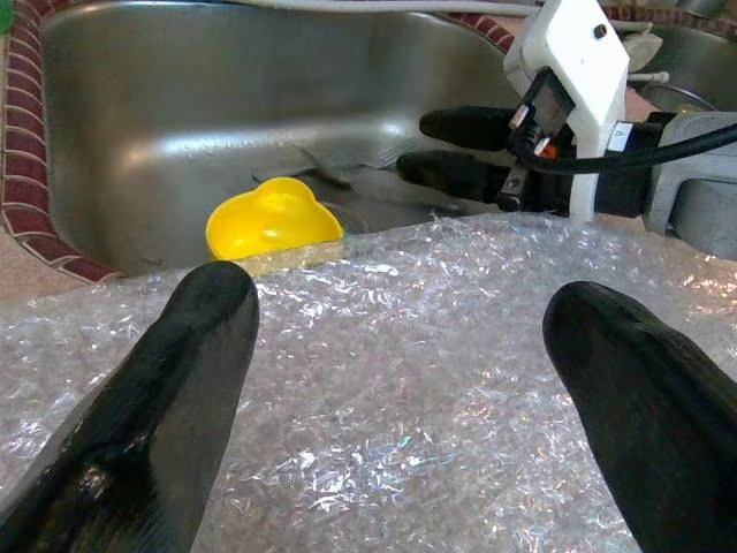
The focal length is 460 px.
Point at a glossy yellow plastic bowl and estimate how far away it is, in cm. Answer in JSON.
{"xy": [274, 218], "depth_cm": 40.3}
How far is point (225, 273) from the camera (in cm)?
9.4
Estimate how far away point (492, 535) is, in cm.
13.2
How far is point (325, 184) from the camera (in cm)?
49.3
